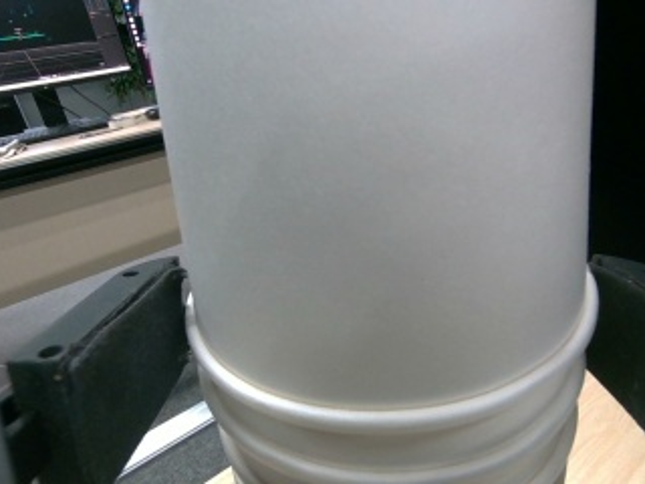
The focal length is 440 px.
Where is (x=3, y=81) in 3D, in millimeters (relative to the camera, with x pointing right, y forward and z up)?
(-1069, 1525, 538)

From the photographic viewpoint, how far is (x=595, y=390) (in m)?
0.38

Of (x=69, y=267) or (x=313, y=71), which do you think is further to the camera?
(x=69, y=267)

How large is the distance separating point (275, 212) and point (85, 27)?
1.92m

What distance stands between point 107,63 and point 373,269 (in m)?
1.91

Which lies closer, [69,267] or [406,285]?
[406,285]

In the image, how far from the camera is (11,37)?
151.1cm

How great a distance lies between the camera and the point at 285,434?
0.06m

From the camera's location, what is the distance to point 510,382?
0.06m

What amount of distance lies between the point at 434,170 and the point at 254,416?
0.139 feet

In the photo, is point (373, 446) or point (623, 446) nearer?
point (373, 446)

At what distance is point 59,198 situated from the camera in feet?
4.20

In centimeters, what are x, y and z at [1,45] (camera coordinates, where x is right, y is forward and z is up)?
(-106.0, 150.4, 65.0)

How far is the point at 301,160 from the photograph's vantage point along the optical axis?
4.6 cm

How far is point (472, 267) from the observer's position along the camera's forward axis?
0.163 feet

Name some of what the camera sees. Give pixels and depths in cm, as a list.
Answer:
- white cup (379,190): 4.6 cm

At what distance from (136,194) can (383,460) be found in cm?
146.4

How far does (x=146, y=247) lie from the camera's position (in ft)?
4.76
